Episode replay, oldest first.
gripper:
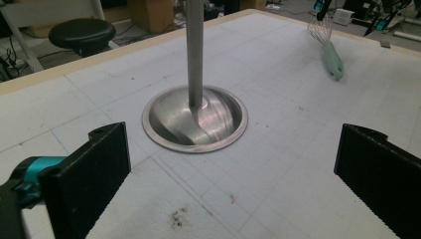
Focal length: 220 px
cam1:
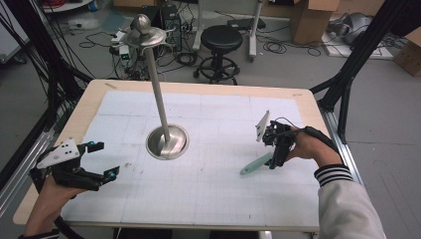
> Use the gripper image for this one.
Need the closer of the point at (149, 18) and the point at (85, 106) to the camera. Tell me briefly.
The point at (85, 106), I think.
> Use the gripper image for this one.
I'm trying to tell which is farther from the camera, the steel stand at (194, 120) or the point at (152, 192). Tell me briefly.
the steel stand at (194, 120)
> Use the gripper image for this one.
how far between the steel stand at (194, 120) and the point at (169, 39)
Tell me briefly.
Roughly 0.316m.
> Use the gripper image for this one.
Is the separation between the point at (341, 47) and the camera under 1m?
yes
